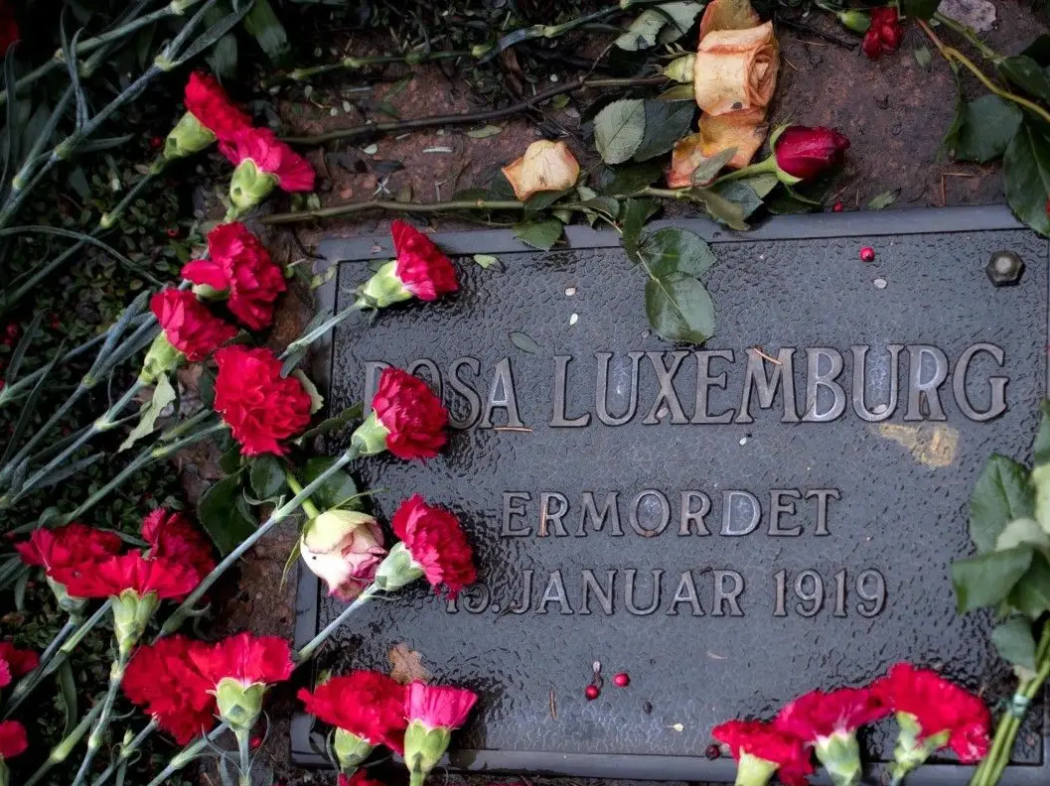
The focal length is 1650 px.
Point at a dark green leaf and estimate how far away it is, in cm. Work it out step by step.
Pixel: (1034, 181)
Opposite edges: (1024, 124), (1046, 237)
Size in the image = √((1046 - 1024)² + (237 - 124)²) = 115 px
Real size ≈ 6.9 cm
Distance = focal length · real size / size in the image = 1650 · 6.9 / 115 = 99.0 cm
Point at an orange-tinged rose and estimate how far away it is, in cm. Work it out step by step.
Pixel: (736, 68)
Opposite edges: (699, 106), (774, 26)
Size in the image = √((774 - 699)² + (106 - 26)²) = 110 px
Real size ≈ 6.9 cm
Distance = focal length · real size / size in the image = 1650 · 6.9 / 110 = 103.5 cm
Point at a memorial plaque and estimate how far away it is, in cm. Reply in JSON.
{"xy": [700, 481], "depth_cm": 103.8}
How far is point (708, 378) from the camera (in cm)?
104.4
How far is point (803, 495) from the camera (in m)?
1.018
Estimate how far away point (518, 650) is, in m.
1.050
